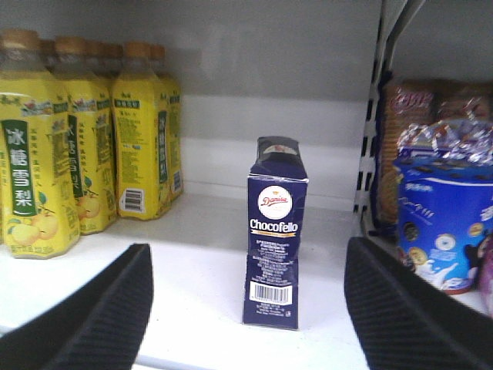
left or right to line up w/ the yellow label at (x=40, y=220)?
left

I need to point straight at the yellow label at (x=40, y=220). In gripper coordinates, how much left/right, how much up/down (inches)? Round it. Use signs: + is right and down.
[-8, 4]

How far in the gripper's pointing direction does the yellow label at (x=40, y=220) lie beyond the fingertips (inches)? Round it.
9

